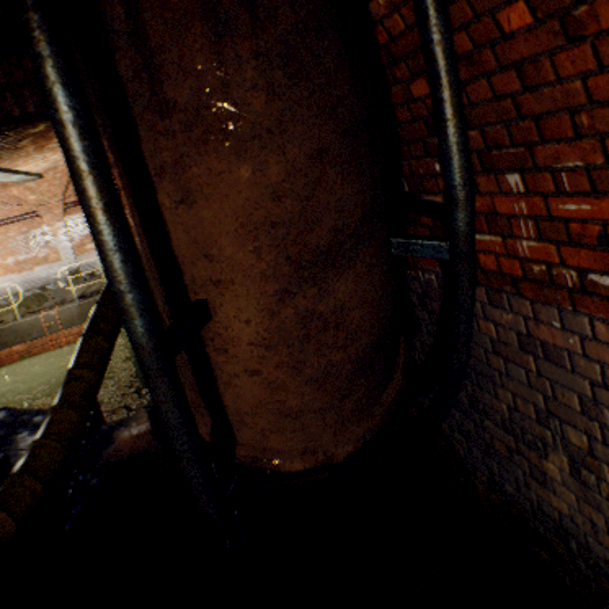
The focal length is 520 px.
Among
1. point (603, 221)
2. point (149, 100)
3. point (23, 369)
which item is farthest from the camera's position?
point (23, 369)

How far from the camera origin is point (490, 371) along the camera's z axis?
2.71 meters

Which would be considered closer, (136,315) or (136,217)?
(136,315)

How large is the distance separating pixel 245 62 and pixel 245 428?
4.68 feet

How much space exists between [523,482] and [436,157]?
1745 mm

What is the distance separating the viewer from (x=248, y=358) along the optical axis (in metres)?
1.88

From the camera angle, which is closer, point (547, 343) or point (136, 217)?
point (136, 217)

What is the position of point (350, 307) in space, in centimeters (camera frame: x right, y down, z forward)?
(16, 0, 183)

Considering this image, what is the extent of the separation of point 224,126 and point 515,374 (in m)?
1.82

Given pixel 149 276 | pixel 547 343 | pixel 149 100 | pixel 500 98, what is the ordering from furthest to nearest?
pixel 547 343 → pixel 149 276 → pixel 500 98 → pixel 149 100

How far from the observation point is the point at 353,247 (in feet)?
5.65

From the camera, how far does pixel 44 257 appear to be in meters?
19.4

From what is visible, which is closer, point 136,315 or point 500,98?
point 136,315

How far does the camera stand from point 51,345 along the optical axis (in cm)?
1799

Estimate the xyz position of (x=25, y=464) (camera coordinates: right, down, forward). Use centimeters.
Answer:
(-277, 153, 569)

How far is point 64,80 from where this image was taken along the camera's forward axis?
48.1 inches

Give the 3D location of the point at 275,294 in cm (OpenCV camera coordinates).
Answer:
(-9, -4, 171)

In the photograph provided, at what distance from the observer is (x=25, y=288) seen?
19467 millimetres

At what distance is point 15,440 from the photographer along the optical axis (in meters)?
7.88

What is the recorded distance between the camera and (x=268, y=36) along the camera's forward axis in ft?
4.53

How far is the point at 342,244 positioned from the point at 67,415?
5438 millimetres

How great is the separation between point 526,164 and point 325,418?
1.24 m

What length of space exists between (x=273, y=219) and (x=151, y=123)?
0.45m
